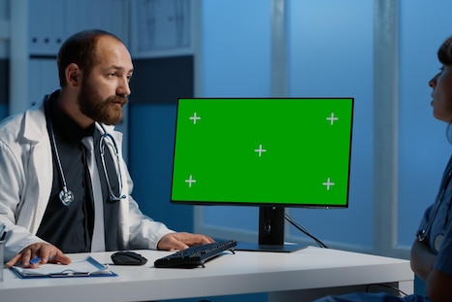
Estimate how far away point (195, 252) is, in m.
2.00
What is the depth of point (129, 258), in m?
2.05
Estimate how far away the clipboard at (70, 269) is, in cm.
185.7
